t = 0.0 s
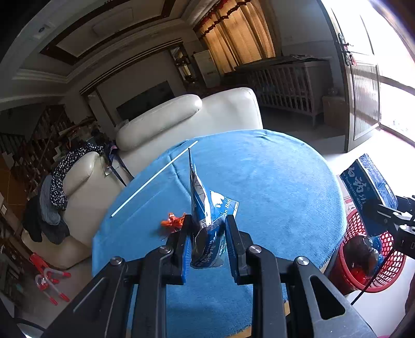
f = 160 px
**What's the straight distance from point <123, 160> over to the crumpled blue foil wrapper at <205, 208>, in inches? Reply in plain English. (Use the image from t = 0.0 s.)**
approx 33.3 in

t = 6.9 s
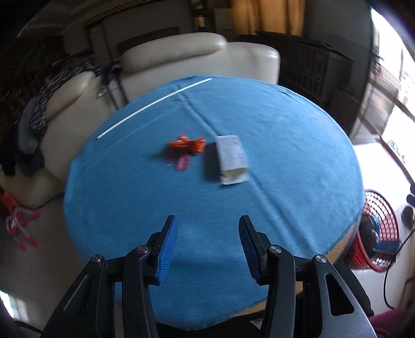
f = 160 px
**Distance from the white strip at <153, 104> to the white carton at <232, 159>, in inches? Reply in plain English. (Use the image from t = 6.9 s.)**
Around 17.3 in.

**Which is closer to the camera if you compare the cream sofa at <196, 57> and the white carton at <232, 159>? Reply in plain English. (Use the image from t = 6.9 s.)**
The white carton.

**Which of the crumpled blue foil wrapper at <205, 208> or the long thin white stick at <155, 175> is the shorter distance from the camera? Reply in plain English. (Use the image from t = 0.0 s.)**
The crumpled blue foil wrapper sits closer.

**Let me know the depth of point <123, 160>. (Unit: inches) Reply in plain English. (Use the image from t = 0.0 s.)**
Somewhere near 31.6 in.

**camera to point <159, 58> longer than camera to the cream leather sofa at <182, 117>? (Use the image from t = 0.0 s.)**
Yes

